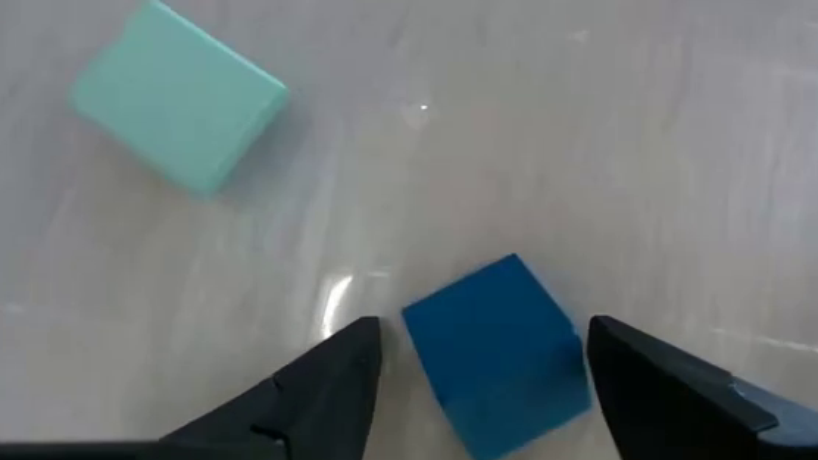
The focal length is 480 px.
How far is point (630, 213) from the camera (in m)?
0.115
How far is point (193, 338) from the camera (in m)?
0.111
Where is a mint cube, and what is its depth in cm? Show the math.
Location: (178, 94)
Edges: (112, 45), (247, 147)
Apparent span = √((247 - 112)² + (147 - 45)²) = 169 px
Actual span ≈ 3.4 cm
Distance from the camera = focal length × actual span / apparent span = 480 × 3.4 / 169 = 9.7 cm
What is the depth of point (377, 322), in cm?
10.2
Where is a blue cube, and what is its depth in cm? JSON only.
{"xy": [498, 360], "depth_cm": 10.0}
